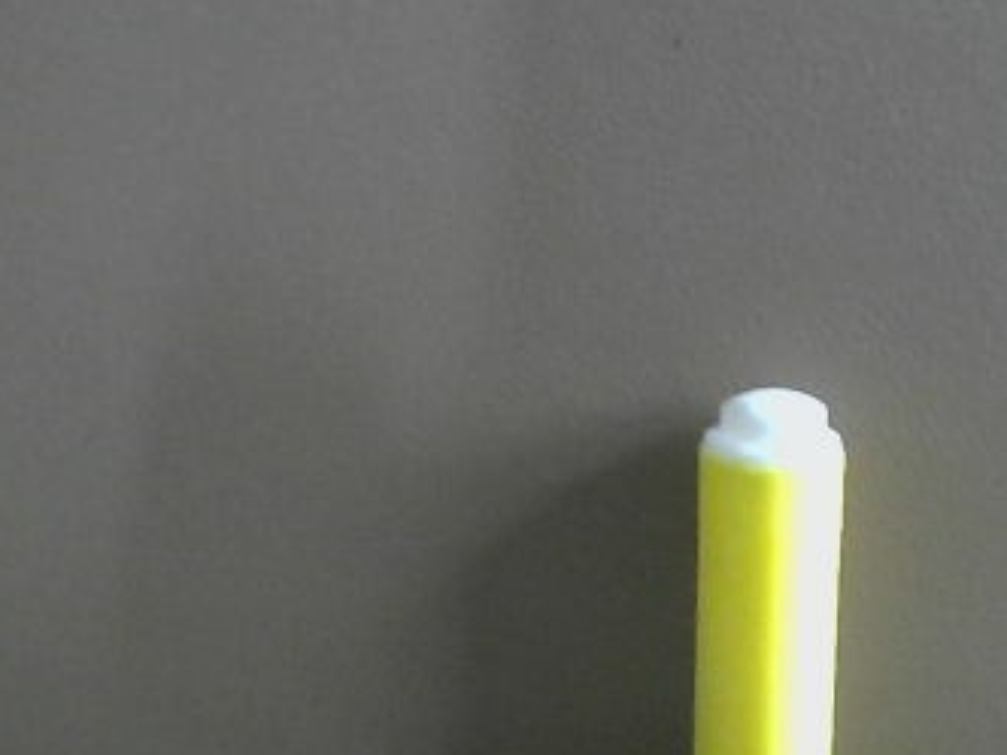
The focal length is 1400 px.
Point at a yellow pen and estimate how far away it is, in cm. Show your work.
Location: (771, 456)
Edges: (694, 685), (831, 688)
Size in pixels = √((831 - 694)² + (688 - 685)²) = 137 px
Real size ≈ 1.5 cm
Distance = focal length · real size / size in pixels = 1400 · 1.5 / 137 = 15.3 cm
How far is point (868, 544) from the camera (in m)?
0.166
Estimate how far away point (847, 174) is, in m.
0.162
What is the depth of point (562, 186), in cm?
16.1
